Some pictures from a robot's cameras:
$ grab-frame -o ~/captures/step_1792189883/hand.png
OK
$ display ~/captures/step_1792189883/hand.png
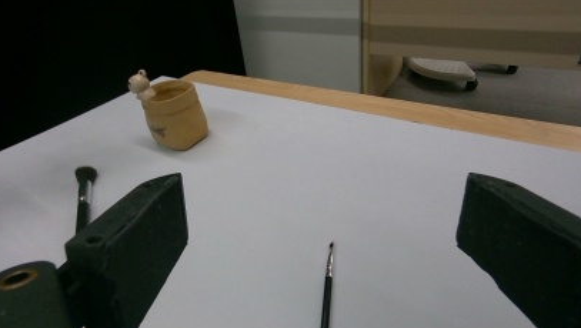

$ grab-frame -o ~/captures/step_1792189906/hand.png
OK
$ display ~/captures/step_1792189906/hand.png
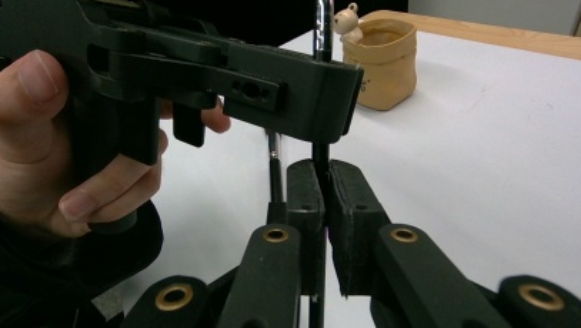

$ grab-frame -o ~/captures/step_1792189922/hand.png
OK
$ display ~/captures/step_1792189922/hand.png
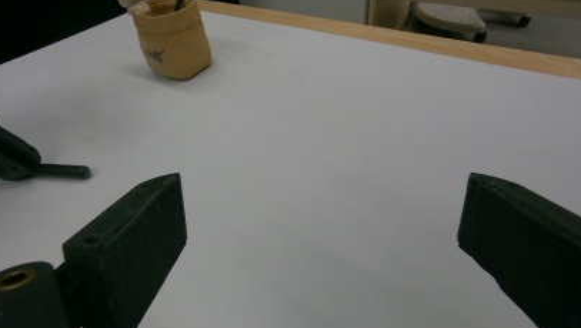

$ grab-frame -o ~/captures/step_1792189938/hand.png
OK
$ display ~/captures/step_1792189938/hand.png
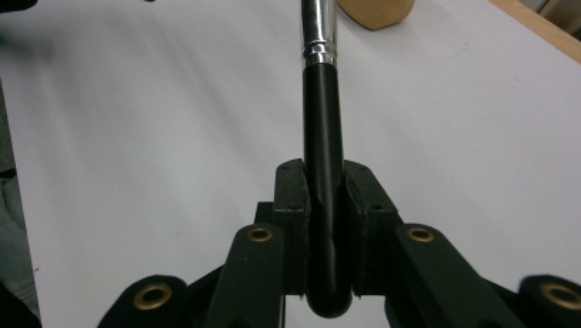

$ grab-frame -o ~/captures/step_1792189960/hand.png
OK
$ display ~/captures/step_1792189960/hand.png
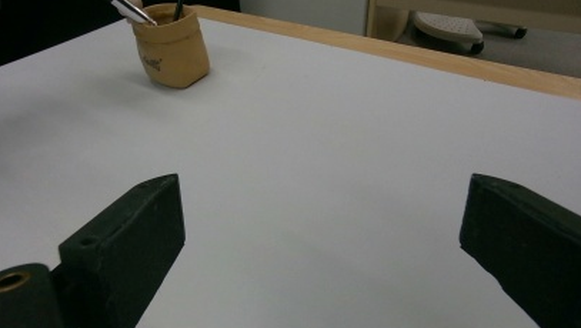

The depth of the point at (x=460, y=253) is 20.5 cm.
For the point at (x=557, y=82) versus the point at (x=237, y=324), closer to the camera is the point at (x=237, y=324).
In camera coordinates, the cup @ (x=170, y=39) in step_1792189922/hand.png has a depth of 34.7 cm.
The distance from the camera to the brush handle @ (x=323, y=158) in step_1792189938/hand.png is 8.3 cm.
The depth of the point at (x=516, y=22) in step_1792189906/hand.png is 124.1 cm.
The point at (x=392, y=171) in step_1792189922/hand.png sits 24.8 cm from the camera.
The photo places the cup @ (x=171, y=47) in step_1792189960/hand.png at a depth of 34.9 cm.
